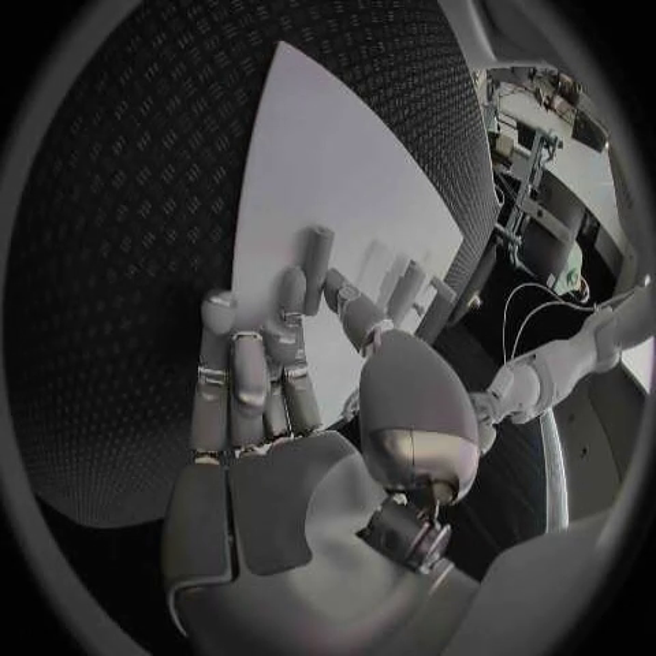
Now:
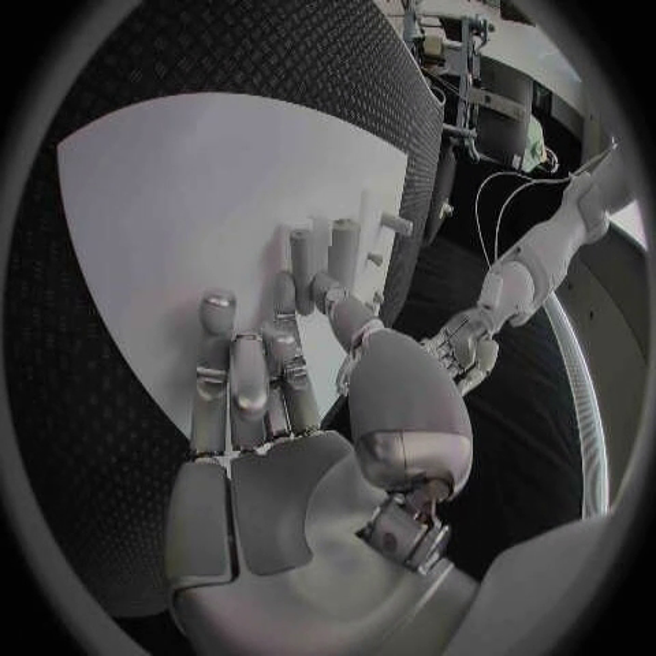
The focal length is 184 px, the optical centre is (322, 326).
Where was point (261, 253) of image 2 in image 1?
[359, 250]
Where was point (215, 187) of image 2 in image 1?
[356, 180]
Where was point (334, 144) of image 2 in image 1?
[424, 201]
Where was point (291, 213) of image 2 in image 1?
[385, 235]
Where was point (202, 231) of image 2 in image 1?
[336, 203]
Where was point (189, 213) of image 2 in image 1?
[335, 183]
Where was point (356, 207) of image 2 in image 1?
[420, 257]
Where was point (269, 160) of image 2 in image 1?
[389, 187]
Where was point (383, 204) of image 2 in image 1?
[436, 267]
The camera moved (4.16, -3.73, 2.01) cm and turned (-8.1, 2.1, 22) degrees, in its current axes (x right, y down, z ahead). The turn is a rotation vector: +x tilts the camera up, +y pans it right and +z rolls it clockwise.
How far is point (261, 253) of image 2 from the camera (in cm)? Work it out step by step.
In image 1: (359, 250)
Lens distortion: too large to triangulate
Depth by eye ~ 11.9 cm
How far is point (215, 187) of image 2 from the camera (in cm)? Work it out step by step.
In image 1: (356, 180)
Lens distortion: too large to triangulate
Depth by eye ~ 7.7 cm
